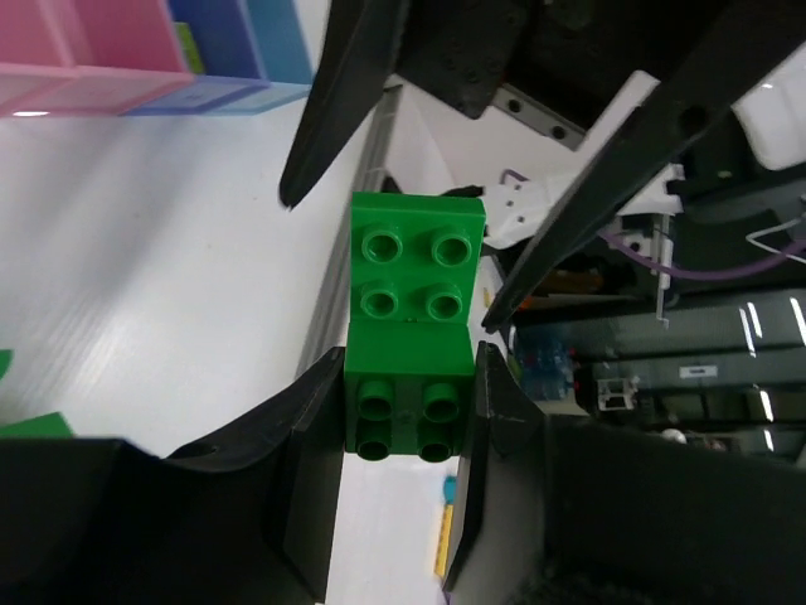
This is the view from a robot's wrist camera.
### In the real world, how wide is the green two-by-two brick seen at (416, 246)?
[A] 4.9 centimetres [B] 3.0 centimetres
B

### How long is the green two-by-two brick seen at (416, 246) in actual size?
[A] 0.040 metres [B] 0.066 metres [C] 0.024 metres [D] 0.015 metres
B

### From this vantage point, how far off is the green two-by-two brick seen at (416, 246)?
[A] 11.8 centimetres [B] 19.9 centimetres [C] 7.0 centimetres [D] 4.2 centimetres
A

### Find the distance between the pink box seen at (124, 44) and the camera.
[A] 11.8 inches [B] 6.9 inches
A

